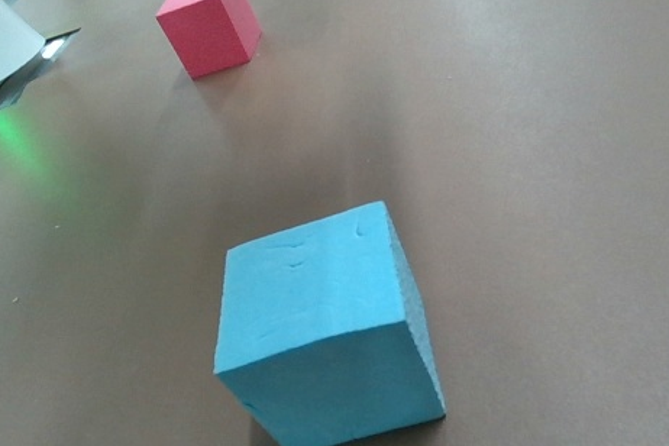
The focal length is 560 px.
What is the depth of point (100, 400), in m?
0.262
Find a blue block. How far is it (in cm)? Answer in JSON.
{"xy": [327, 333], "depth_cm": 16.8}
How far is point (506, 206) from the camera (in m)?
0.266
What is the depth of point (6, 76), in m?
0.640
